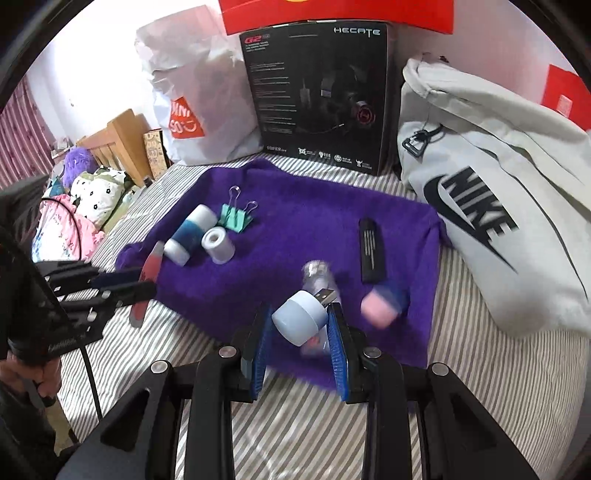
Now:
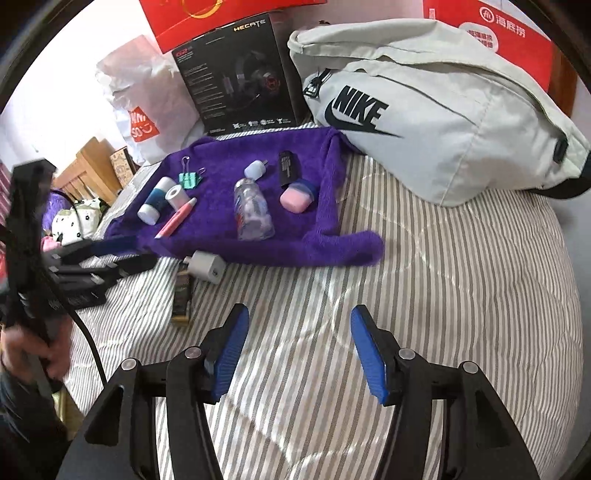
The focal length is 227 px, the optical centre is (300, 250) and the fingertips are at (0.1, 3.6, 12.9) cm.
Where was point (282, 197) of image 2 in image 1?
[364, 304]
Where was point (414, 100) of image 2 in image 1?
[543, 232]
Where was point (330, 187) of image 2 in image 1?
[423, 304]
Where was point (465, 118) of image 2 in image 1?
[583, 288]
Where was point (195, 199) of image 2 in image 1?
[240, 252]
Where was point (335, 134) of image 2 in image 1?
[436, 224]
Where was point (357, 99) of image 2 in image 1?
[480, 195]
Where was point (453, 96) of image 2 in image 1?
[582, 252]
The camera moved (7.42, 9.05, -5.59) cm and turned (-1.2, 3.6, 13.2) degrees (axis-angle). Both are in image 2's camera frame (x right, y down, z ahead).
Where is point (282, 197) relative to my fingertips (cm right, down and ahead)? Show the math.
Match in image 1: (364, 304)
Lens distortion: small
Corrected for the turn = (364, 304) rotated by (1.2, -3.6, -13.2) degrees = (359, 284)
Disparity in y = 284 - 197 = 87 px
Pixels from centre = 284 - 250 = 34 px
Depth = (focal length × move down - pixels from centre × move ahead) / disparity = (227 × 9.05 - 34 × (-5.59)) / 87 = (2054.35 - (-190.06)) / 87 = 2244.41 / 87 = 25.8 cm
Right of the camera = (x - centre x) × depth / focal length = (282 - 300) × 25.8 / 227 = -2.0 cm
Down from the camera = (y - centre y) × depth / focal length = (197 - 250) × 25.8 / 227 = -6.0 cm
From the fingertips = (right, down, depth) - fingertips = (-2.0, -6.0, 25.8) - (0.1, 3.6, 12.9) = (-2.1, -9.6, 12.9) cm
Would closing now pinch that exact spot? no
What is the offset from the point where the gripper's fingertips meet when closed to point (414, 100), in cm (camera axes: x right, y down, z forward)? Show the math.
Match in image 1: (543, 232)
Lens distortion: too large to triangulate
Depth by eye ≈ 16.7 cm
Right of the camera ≈ 11.3 cm
Down from the camera ≈ -14.9 cm
From the fingertips = (right, down, depth) - fingertips = (11.3, -14.9, 16.7) - (0.1, 3.6, 12.9) = (11.2, -18.5, 3.8) cm
Would closing now pinch that exact spot? no
